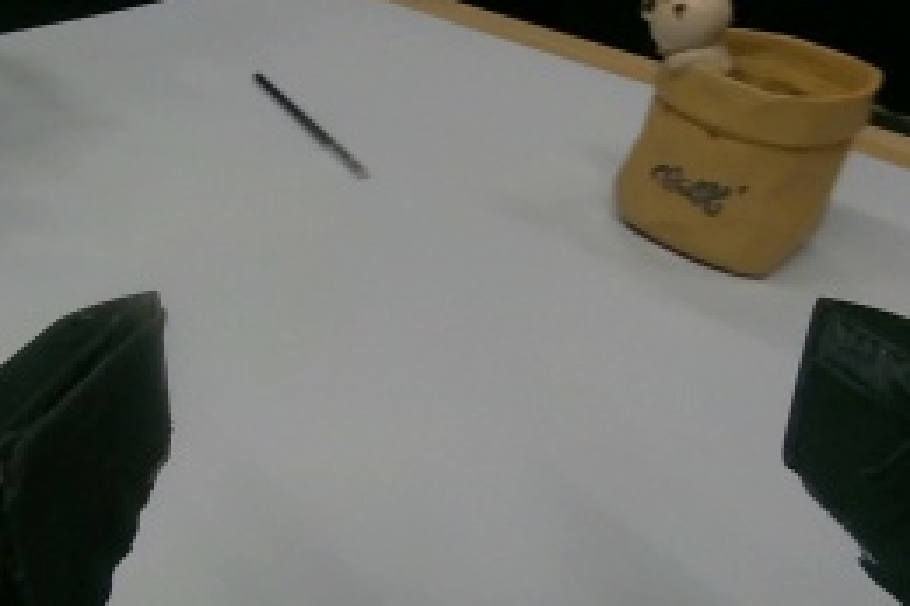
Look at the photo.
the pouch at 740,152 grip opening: 7.5 cm
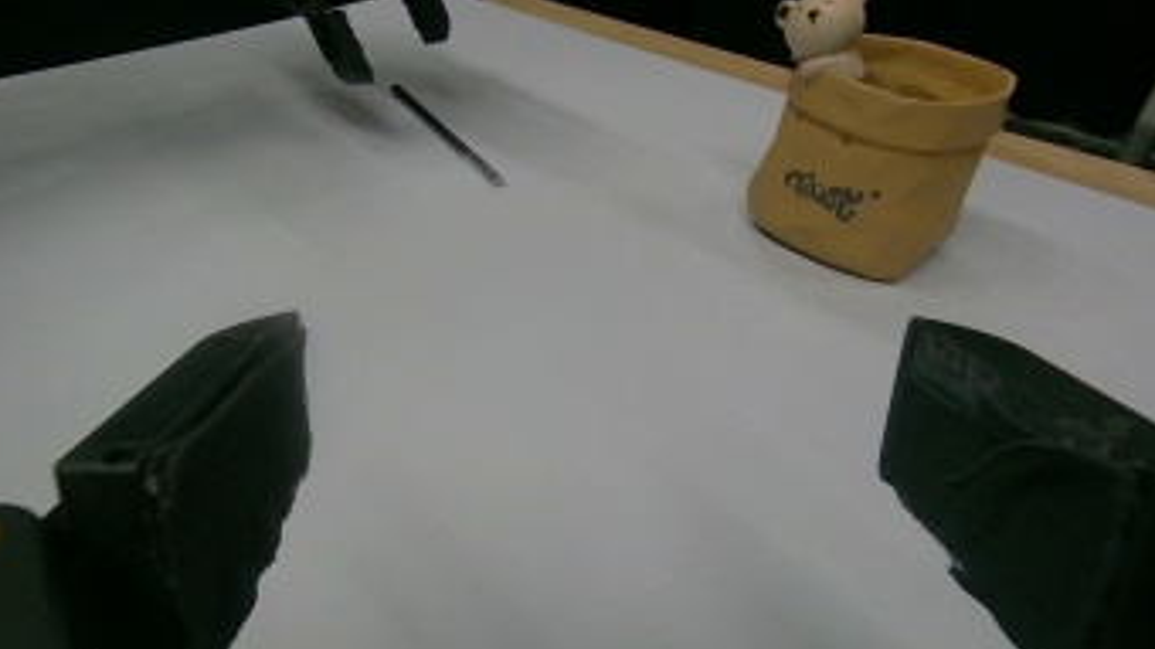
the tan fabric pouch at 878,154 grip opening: 7.3 cm
